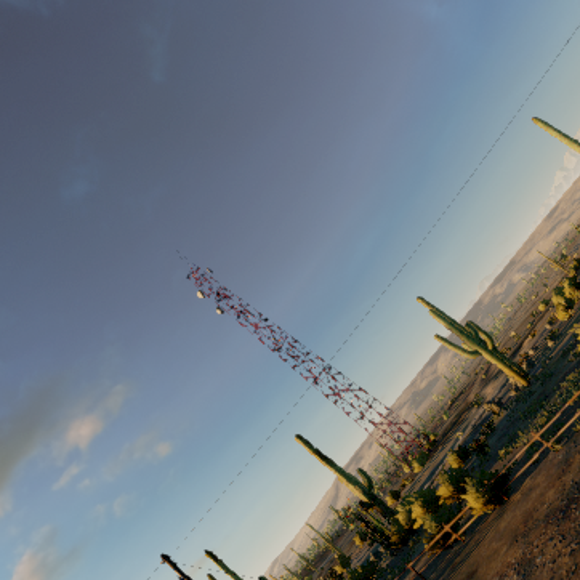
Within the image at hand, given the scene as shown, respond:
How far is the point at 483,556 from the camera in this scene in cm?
1375

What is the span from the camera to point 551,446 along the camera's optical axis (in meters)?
14.9

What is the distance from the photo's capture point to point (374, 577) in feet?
90.6

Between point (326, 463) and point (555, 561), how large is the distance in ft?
74.8

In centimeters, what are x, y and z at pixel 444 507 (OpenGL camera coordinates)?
(612, -855, -1846)

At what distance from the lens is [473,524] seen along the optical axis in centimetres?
1783

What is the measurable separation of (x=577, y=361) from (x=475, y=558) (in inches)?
544

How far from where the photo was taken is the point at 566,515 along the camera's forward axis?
10.1 meters

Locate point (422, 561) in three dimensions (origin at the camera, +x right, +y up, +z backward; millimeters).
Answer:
(5980, -12243, -20912)

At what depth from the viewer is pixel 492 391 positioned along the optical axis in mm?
62160

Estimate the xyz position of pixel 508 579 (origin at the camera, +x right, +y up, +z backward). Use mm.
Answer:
(5009, -6609, -10317)

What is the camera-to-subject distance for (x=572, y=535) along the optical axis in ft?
29.4

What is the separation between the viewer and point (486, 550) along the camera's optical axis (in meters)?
13.9

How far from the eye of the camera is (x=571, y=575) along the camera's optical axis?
7.75 metres

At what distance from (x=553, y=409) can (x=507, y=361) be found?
15.8 m
